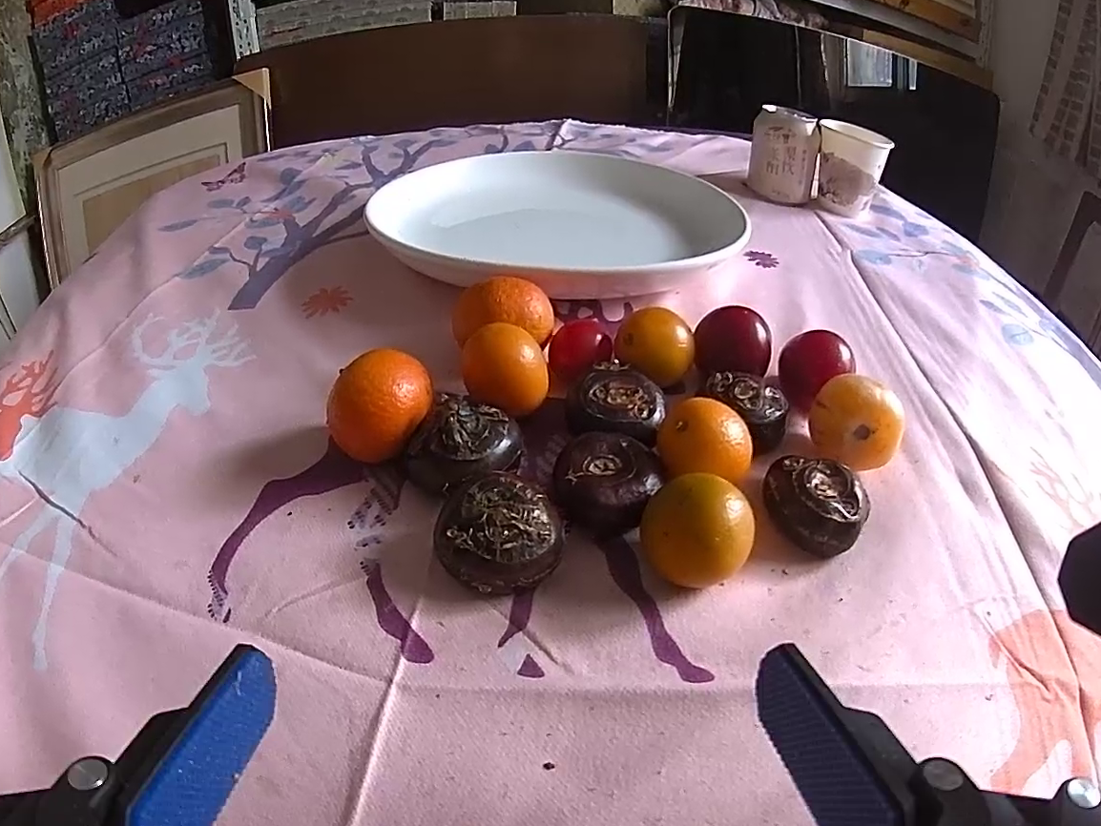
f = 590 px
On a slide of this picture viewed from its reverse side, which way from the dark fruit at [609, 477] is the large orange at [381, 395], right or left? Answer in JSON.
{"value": "right"}
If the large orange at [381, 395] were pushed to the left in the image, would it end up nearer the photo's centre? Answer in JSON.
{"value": "no"}
